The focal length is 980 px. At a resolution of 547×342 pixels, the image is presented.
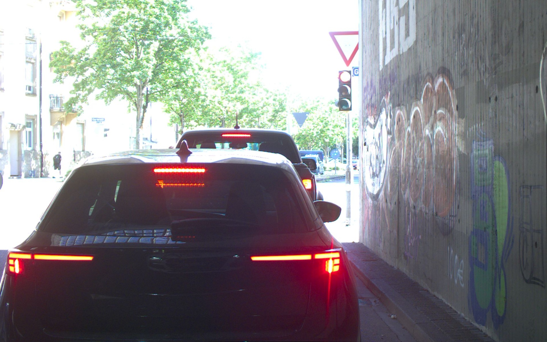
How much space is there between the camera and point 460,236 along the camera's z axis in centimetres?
883

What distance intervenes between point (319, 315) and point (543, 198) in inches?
95.2

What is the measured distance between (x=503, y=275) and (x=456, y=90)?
7.70 ft

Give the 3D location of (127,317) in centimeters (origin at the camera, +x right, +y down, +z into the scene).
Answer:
(-63, 65, 429)

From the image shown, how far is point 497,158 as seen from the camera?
7.52 metres

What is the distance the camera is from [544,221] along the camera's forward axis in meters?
6.29

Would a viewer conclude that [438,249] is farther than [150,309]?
Yes

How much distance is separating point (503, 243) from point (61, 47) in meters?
57.3

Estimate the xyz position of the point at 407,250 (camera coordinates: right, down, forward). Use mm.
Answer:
(1652, 1002, 11838)

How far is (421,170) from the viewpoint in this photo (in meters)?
10.9

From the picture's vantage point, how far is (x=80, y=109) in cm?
5776

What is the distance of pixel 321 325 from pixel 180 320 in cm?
64

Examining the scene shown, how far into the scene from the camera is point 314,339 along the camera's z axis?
14.3ft

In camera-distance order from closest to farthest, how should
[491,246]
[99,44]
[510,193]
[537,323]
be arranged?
[537,323], [510,193], [491,246], [99,44]

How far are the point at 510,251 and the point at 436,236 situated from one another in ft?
9.26

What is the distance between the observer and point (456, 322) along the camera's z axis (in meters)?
8.43

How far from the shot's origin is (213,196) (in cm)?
472

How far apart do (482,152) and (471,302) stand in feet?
4.37

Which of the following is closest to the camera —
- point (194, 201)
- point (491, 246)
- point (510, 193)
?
point (194, 201)

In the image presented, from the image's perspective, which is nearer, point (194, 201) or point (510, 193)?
point (194, 201)

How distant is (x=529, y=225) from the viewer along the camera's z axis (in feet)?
22.0

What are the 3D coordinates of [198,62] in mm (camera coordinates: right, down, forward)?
(-4205, -5995, 56070)

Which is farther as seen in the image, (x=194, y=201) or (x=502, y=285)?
(x=502, y=285)
